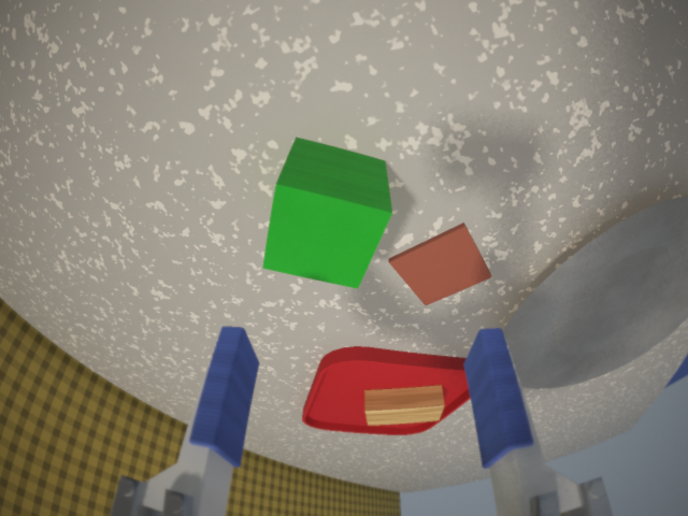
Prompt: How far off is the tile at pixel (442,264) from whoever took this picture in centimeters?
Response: Depth: 19.7 cm.

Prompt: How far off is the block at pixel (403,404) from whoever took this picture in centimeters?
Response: Depth: 30.2 cm.

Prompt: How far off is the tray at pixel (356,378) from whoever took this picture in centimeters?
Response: Depth: 30.4 cm.

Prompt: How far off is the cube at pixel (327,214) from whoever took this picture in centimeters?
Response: Depth: 12.5 cm.

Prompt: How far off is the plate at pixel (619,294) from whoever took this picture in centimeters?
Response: Depth: 21.3 cm.

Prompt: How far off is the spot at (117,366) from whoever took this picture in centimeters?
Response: Depth: 34.1 cm.

